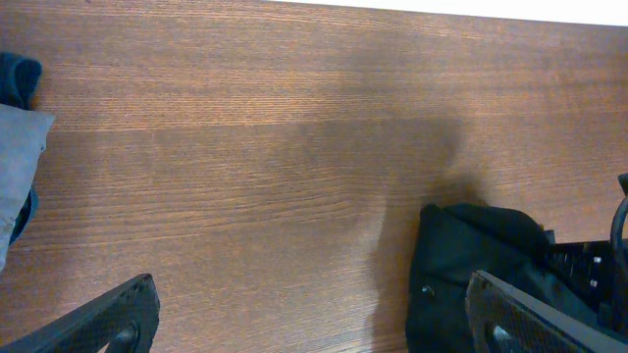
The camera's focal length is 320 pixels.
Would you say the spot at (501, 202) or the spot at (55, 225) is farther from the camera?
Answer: the spot at (501, 202)
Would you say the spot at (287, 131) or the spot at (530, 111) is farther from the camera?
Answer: the spot at (530, 111)
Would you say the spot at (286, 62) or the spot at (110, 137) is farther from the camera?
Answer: the spot at (286, 62)
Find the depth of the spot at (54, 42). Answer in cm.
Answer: about 29.5 cm
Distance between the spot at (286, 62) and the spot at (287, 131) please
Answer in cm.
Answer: about 8.1 cm
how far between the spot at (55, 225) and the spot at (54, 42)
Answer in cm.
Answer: about 17.0 cm
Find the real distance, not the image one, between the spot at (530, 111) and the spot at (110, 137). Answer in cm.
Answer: about 51.3 cm
